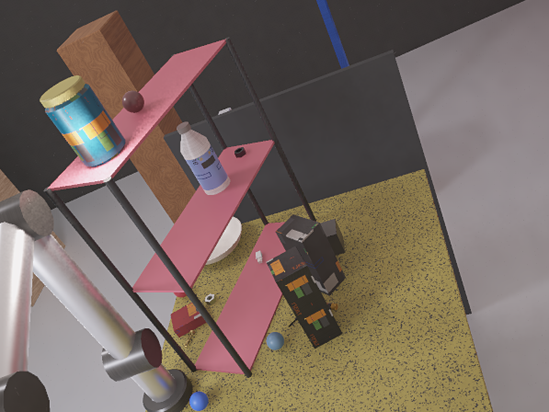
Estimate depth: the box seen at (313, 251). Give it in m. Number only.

1.197

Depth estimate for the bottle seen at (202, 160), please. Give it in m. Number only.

1.217

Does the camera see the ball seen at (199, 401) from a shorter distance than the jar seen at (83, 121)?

No

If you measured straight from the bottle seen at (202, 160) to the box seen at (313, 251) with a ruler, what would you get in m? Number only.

0.320

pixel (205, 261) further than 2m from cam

No

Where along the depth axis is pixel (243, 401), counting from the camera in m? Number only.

1.129

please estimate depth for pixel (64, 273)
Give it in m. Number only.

0.965

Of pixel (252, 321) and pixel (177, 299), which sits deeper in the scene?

pixel (177, 299)

